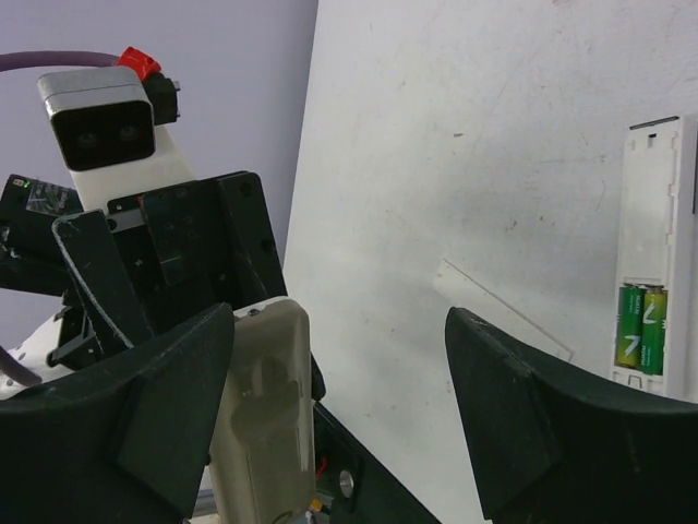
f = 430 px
Query: 9 in — is point (407,334) closer than that to the camera?
Result: no
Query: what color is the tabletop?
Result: White, with some scuffs
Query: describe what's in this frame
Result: Two dark gripper fingers are over a scuffed white table with an open-backed white device holding two green batteries on the right, and black and beige robot hardware with a camera-like unit on the left.
Query: I want the one farther from the camera, the remote control at (651,195) or the thin flat strip at (502,309).
Result: the thin flat strip
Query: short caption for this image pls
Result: Robot gripper above a table with an open battery compartment
